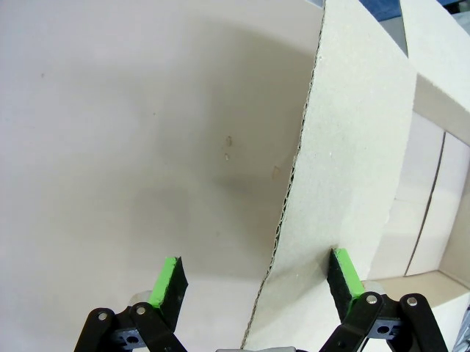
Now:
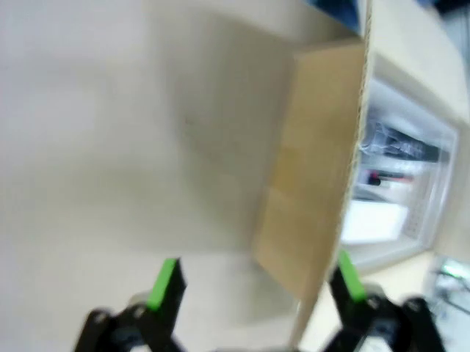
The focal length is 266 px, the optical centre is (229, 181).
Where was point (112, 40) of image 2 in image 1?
[158, 55]
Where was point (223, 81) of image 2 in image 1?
[274, 102]
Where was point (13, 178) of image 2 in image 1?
[50, 189]
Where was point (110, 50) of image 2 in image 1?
[155, 65]
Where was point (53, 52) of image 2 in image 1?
[95, 64]
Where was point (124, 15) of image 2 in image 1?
[170, 29]
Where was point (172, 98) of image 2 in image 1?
[219, 119]
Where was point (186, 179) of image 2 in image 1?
[231, 205]
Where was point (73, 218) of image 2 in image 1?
[110, 235]
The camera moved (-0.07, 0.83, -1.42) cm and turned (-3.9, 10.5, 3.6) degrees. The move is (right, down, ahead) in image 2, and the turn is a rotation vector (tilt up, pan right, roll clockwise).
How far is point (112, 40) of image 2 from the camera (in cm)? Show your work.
Same point in image 1: (158, 55)
Lens distortion: too large to triangulate
Depth ≈ 19.1 cm
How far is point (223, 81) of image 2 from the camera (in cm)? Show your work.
Same point in image 1: (274, 102)
Lens distortion: too large to triangulate
Depth ≈ 23.4 cm
